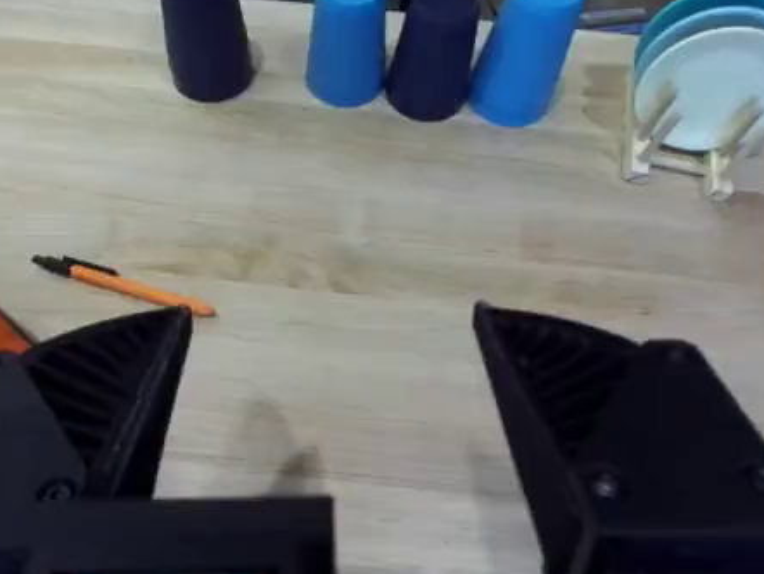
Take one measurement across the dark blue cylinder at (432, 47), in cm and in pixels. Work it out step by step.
True span ≈ 5.9 cm
Endpoints: (400, 39), (471, 57)
Apparent span = √((471 − 400)² + (57 − 39)²) = 73 px
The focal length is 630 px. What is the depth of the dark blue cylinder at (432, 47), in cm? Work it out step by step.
Depth = focal length × true span / apparent span = 630 × 5.9 / 73 = 50.9 cm
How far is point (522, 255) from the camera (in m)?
0.50
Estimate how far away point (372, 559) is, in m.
0.40
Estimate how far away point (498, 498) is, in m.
0.42
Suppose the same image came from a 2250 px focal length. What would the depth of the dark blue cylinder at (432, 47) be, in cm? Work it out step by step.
Depth = focal length × true span / apparent span = 2250 × 5.9 / 73 = 181.8 cm
